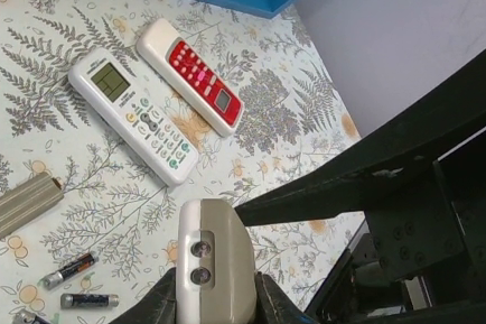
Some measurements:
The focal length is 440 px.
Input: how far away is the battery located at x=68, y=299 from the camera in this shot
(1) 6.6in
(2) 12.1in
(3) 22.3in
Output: 2
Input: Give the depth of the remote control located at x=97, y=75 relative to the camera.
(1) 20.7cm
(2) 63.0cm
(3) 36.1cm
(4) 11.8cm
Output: 3
